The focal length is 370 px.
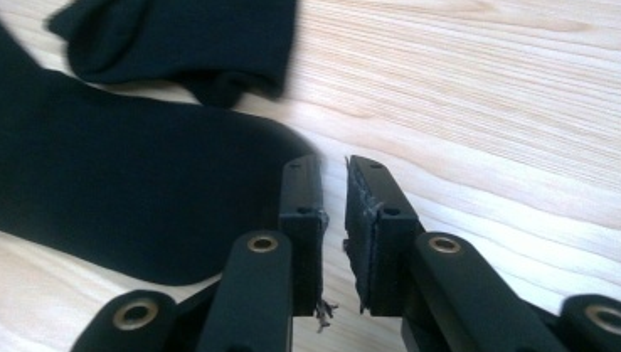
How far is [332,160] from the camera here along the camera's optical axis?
164mm

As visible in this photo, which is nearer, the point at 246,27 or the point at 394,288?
the point at 394,288

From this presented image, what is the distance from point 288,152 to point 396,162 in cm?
4.8

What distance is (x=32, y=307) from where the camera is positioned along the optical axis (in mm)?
137

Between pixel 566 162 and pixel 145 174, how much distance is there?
0.18 metres

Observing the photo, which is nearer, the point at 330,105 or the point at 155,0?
the point at 330,105

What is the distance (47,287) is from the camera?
140 millimetres

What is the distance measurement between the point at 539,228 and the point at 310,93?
0.11m

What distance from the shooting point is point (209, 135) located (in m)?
0.17

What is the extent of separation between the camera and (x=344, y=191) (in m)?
0.16

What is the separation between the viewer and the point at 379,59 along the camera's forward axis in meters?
0.19

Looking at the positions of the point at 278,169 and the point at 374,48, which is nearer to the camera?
the point at 278,169

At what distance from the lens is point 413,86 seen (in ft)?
0.59

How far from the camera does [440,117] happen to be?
0.17m

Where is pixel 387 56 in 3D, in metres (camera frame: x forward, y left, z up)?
(0.191, -0.040, 0.062)

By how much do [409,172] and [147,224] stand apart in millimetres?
114

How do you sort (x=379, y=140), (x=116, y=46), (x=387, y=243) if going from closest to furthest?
(x=387, y=243) → (x=379, y=140) → (x=116, y=46)

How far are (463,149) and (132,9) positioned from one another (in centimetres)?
19.1

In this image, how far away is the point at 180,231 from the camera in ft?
0.49

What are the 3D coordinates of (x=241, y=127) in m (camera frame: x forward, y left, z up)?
(0.169, 0.032, 0.023)

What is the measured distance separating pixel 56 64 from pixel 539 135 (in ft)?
0.82

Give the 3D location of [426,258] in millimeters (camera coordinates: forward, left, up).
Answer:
(69, -21, -15)

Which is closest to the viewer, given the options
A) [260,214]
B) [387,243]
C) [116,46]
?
[387,243]
